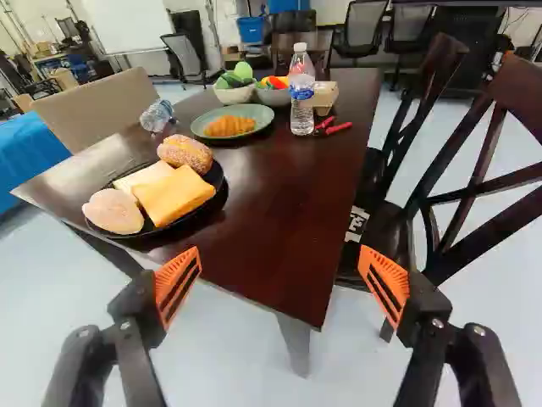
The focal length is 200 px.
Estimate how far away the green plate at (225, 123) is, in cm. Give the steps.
Real size ≈ 25.3 cm
Edge pixels: (190, 129), (274, 115)
Size in pixels = √((274 - 190)² + (129 - 115)²) = 85 px
Distance from the camera = focal length × real size / size in pixels = 200 × 25.3 / 85 = 59.5 cm
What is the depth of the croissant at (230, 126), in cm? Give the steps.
Real size ≈ 12.7 cm
Edge pixels: (207, 126), (254, 126)
Size in pixels = 254 - 207 = 47 px
Distance from the camera = focal length × real size / size in pixels = 200 × 12.7 / 47 = 54.0 cm
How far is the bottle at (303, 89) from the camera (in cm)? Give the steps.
Real size ≈ 5.3 cm
Edge pixels: (290, 89), (312, 89)
Size in pixels = 312 - 290 = 22 px
Distance from the camera = focal length × real size / size in pixels = 200 × 5.3 / 22 = 48.2 cm
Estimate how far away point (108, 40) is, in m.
3.82
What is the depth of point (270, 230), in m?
0.32
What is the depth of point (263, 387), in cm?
68.9
